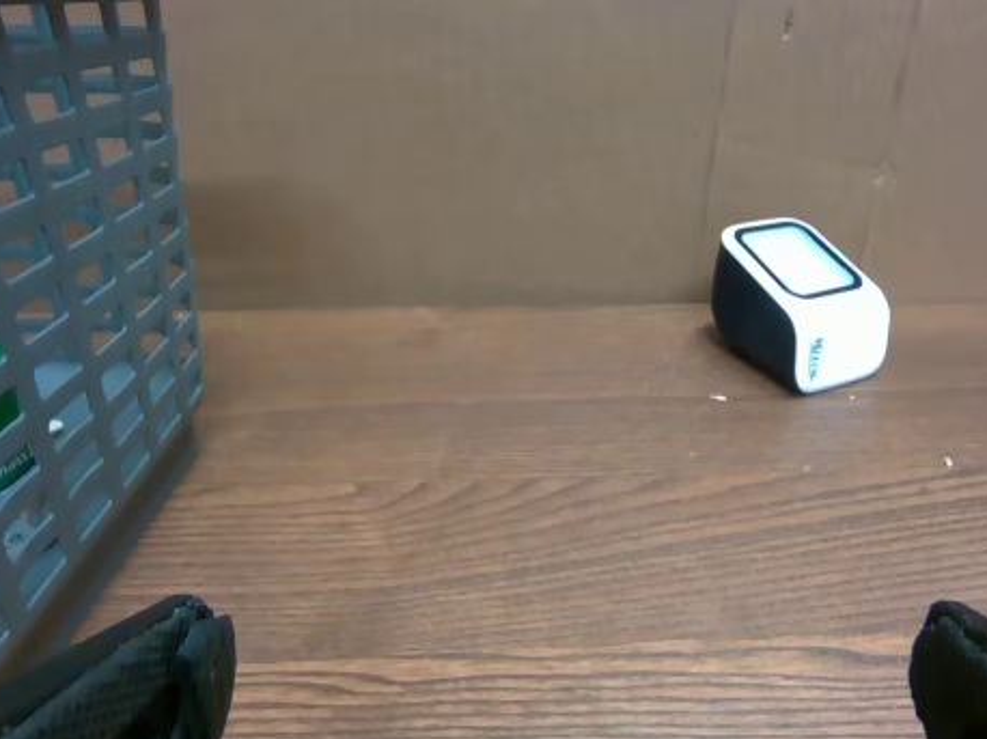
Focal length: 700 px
How far is the white barcode scanner from where the fingertips are? (Unit: centimeters)
41.7

